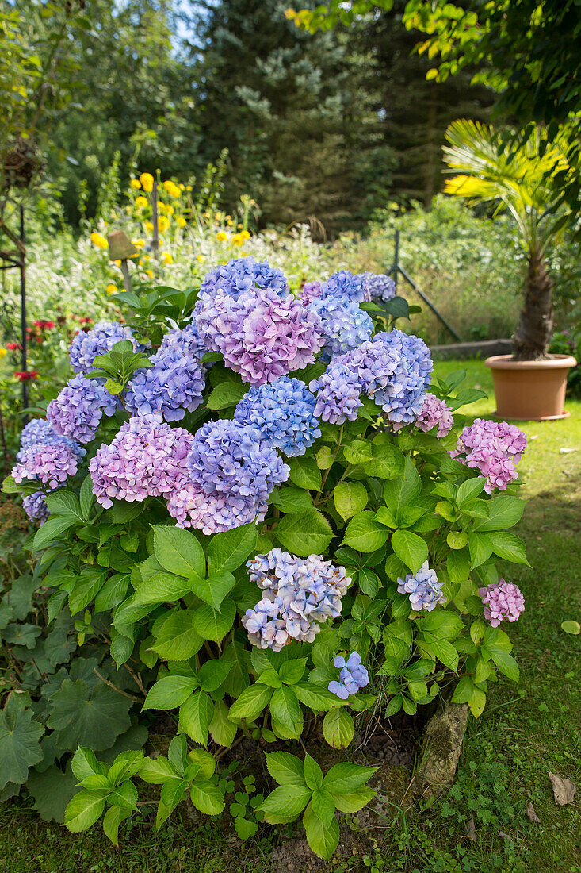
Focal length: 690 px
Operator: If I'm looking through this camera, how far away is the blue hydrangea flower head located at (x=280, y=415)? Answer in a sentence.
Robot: The camera is 1.29 m from the blue hydrangea flower head located at (x=280, y=415).
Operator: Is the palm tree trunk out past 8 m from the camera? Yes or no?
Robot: No
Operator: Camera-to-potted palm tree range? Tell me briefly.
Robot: Approximately 3.54 m.
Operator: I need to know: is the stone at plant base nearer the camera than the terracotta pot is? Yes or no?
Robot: Yes
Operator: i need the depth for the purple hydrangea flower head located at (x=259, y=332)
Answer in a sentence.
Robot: I'd say 1.36 m.
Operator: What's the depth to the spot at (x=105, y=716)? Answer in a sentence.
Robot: The spot at (x=105, y=716) sits about 1.50 m away.
